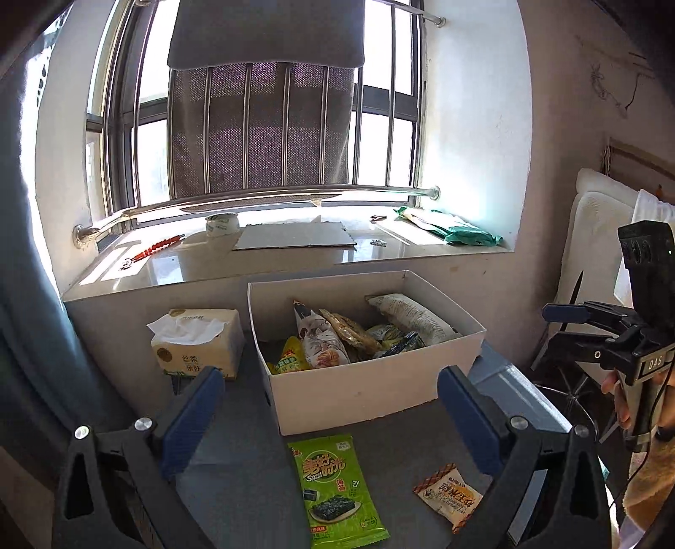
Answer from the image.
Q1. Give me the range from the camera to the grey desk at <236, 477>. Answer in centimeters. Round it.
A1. 23 centimeters

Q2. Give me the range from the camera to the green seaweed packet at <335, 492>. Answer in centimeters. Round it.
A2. 22 centimeters

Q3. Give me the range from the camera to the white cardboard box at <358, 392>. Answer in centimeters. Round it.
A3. 28 centimeters

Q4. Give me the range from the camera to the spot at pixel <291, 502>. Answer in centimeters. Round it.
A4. 21 centimeters

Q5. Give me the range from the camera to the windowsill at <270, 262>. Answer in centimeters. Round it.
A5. 48 centimeters

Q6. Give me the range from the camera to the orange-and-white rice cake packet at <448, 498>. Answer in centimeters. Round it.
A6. 20 centimeters

